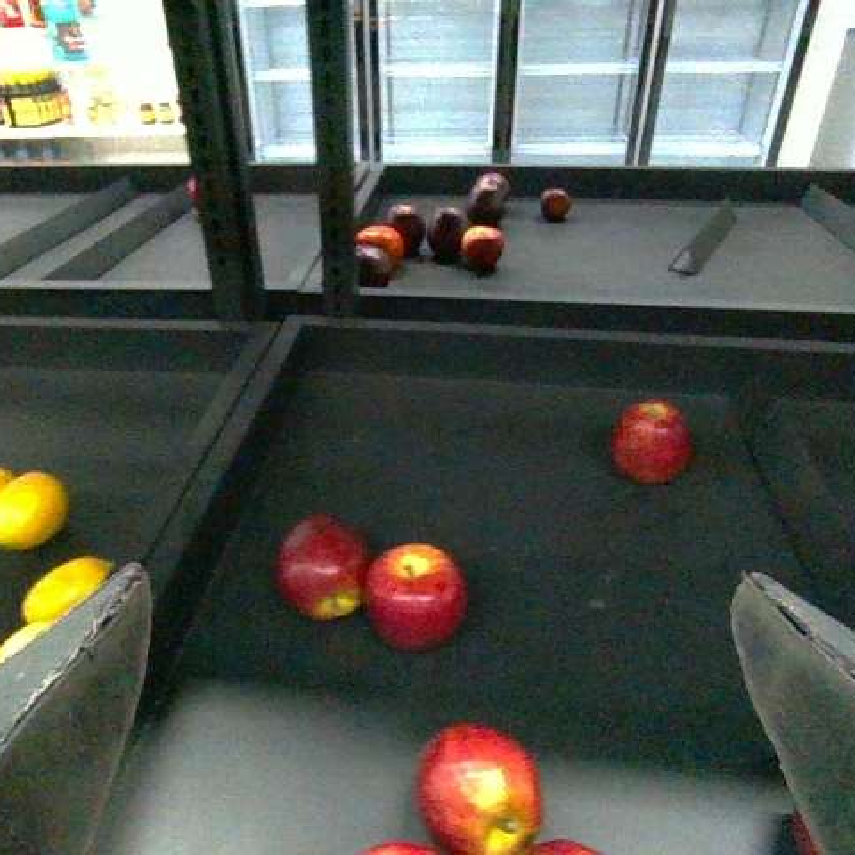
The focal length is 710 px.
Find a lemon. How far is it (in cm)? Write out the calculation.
Location: (32, 506)
Edges: (28, 472), (28, 547)
Apparent size = 547 − 472 = 75 px
Actual size ≈ 7.7 cm
Depth = focal length × actual size / apparent size = 710 × 7.7 / 75 = 72.9 cm
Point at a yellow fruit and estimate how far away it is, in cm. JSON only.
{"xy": [68, 578], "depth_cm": 59.6}
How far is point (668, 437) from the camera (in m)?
0.756
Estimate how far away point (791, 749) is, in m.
0.088
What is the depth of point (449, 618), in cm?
58.2
